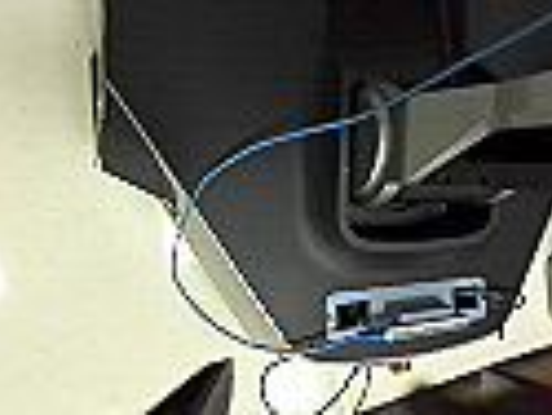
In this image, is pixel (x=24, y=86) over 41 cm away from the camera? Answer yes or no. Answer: Yes.
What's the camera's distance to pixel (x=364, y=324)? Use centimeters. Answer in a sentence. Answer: Relative to the camera, pixel (x=364, y=324) sits at a depth of 43.2 cm.
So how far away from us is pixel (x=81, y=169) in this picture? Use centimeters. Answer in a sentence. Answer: Pixel (x=81, y=169) sits 66.1 cm from the camera.
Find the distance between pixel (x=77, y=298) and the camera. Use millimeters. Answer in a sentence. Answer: In camera coordinates, pixel (x=77, y=298) has a depth of 679 mm.
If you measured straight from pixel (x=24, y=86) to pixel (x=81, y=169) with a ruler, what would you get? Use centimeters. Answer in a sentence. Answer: The distance from pixel (x=24, y=86) to pixel (x=81, y=169) is 14.8 cm.
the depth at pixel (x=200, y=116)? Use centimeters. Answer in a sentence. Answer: Pixel (x=200, y=116) appears at a camera distance of 38.9 cm.
